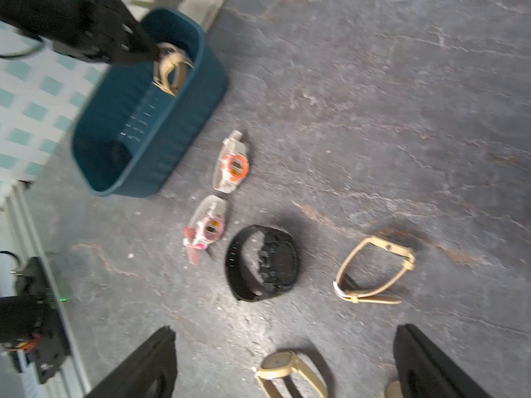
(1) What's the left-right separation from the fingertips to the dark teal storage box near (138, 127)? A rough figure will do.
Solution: 247 millimetres left
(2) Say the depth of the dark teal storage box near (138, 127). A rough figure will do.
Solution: 419 millimetres
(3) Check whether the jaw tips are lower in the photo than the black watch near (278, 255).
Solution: yes
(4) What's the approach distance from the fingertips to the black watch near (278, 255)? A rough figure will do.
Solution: 128 millimetres
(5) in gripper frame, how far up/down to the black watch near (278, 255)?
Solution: 58 millimetres down
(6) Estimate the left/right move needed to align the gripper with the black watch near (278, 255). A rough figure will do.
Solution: 7 millimetres left
